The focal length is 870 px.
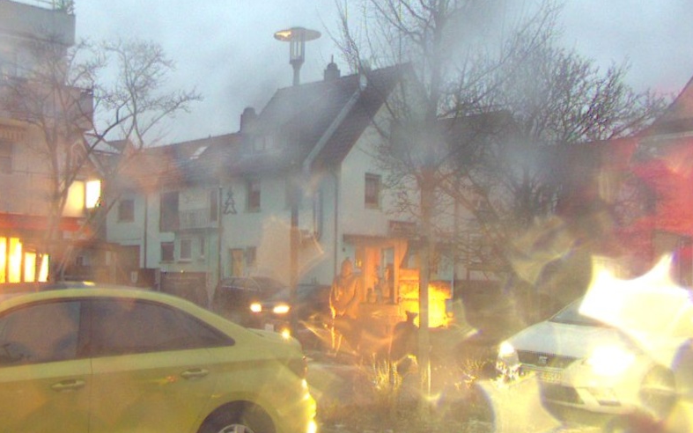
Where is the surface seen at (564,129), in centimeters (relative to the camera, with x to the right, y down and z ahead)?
(428, -166, 1906)

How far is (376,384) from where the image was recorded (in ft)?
28.6

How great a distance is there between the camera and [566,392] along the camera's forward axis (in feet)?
32.3

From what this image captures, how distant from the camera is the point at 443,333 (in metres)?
14.0

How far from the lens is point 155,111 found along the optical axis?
11256mm

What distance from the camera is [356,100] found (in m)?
9.39

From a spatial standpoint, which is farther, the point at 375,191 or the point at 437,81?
the point at 375,191

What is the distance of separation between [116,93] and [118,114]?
3.08 feet

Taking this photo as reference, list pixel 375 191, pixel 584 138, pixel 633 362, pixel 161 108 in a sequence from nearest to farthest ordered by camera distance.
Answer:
1. pixel 633 362
2. pixel 161 108
3. pixel 584 138
4. pixel 375 191

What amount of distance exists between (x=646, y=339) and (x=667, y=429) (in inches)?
38.6

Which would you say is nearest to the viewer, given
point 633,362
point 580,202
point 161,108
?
point 633,362

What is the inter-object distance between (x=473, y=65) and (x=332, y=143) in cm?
2957

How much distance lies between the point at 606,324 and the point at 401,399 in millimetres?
2421

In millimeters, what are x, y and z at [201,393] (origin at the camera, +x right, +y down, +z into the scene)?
(-958, 1131, 5642)

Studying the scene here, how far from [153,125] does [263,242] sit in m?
28.9

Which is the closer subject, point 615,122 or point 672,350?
point 672,350

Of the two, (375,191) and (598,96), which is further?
(375,191)

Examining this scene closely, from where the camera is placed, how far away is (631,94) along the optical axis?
19271 mm

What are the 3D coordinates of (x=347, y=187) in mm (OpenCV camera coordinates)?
(-86, -1150, 37941)

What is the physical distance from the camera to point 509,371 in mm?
10256

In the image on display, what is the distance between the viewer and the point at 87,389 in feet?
16.8

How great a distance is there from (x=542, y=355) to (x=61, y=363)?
6279 millimetres

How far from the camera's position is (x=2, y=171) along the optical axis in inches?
989
